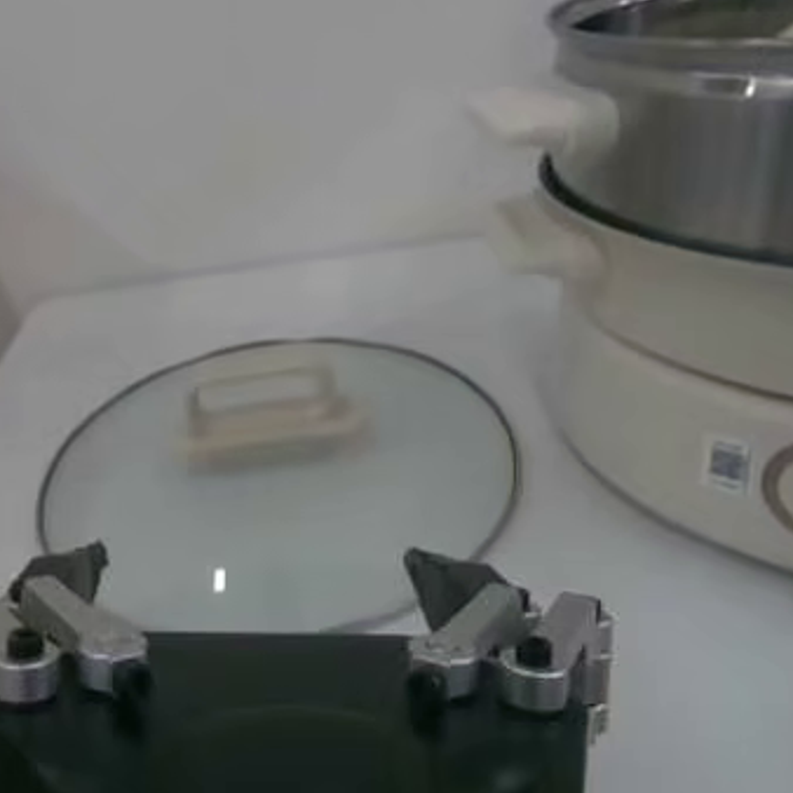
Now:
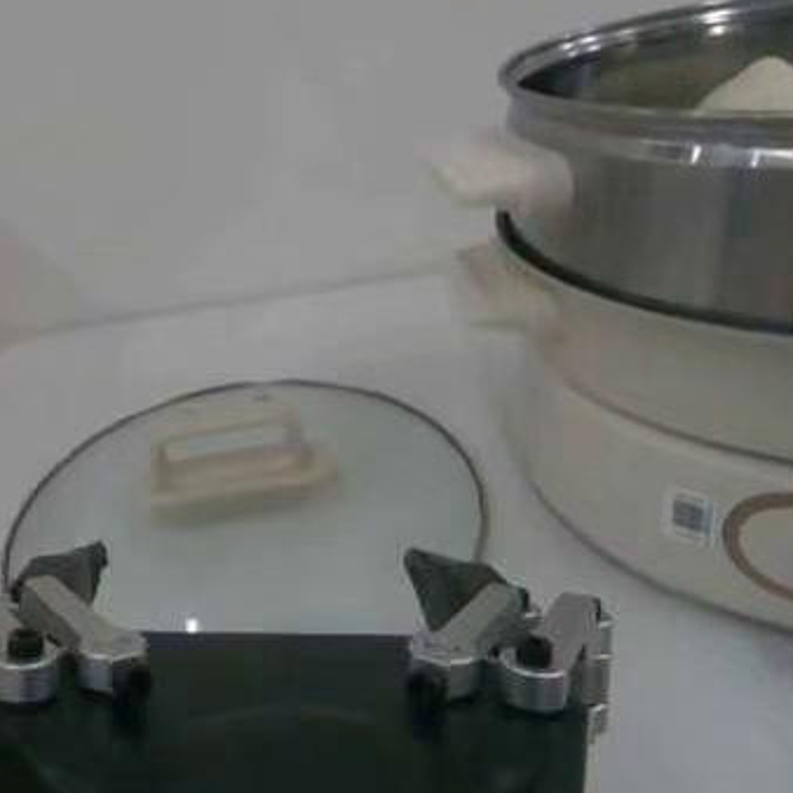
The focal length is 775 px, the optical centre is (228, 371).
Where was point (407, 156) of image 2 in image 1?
[446, 116]
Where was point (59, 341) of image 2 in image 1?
[94, 298]
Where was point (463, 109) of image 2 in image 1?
[505, 68]
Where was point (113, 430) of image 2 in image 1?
[147, 382]
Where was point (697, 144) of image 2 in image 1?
[753, 76]
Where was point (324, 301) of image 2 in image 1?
[359, 263]
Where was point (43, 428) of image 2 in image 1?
[78, 380]
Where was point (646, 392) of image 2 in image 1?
[687, 338]
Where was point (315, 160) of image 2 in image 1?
[353, 120]
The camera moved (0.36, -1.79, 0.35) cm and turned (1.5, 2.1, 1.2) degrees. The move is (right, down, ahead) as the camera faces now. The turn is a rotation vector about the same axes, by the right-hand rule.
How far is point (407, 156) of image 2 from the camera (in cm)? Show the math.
Match in image 1: (446, 116)
Lens distortion: small
Without the rotation = (446, 116) rotated by (-1.5, -2.1, -1.2) degrees = (409, 136)
Parallax in y = 136 − 156 = -20 px
Pixels from centre = 136 − 371 = -235 px
Depth = (focal length × move down − pixels from centre × move ahead) ÷ parallax = (775 × (-1.79) − (-235) × 0.35) ÷ (-20) = (-1387.25 − (-82.25)) ÷ (-20) = -1305 ÷ (-20) = 65.2 cm
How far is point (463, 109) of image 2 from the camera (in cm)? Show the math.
Match in image 1: (505, 68)
Lens distortion: small
Without the rotation = (505, 68) rotated by (-1.5, -2.1, -1.2) degrees = (465, 89)
Parallax in y = 89 − 109 = -20 px
Pixels from centre = 89 − 371 = -282 px
Depth = (focal length × move down − pixels from centre × move ahead) ÷ parallax = (775 × (-1.79) − (-282) × 0.35) ÷ (-20) = (-1387.25 − (-98.7)) ÷ (-20) = -1288.55 ÷ (-20) = 64.4 cm
